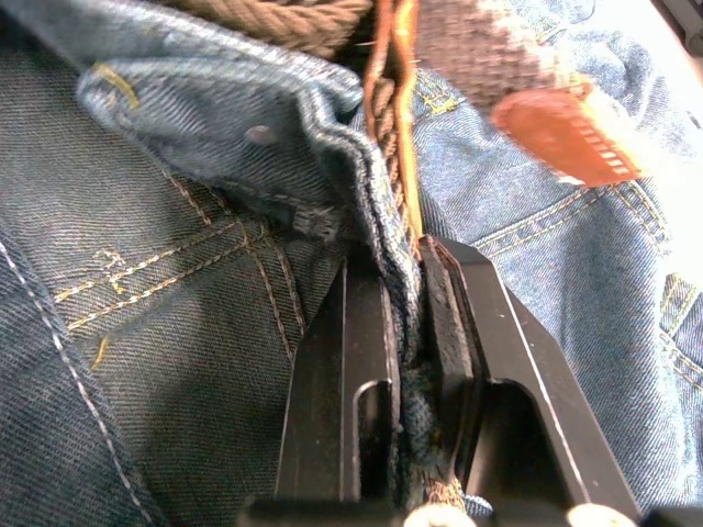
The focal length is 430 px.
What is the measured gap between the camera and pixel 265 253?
0.334 ft

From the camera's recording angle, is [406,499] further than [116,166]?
No

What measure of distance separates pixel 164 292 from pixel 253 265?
2.0cm

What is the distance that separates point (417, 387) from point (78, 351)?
62mm

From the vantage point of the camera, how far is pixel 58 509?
0.227 ft

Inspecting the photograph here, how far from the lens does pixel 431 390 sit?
0.206 ft

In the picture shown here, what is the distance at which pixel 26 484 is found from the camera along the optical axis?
6.8 centimetres

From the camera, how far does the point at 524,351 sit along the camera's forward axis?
62 millimetres

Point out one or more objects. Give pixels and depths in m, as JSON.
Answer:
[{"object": "denim shorts", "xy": [166, 331], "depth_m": 0.088}]

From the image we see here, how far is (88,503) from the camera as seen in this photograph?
7.1cm

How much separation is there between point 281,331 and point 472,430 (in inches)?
1.96

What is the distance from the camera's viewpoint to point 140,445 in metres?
0.08

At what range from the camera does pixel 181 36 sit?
64 millimetres

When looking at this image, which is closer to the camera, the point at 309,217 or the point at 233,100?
the point at 233,100

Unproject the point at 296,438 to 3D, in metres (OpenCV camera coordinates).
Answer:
(-0.007, 0.023, 0.054)

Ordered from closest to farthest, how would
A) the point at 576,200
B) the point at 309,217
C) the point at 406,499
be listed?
the point at 406,499, the point at 309,217, the point at 576,200

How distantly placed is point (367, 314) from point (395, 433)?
18 millimetres

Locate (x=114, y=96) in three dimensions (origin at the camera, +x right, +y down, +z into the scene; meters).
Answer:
(-0.040, -0.027, 0.070)
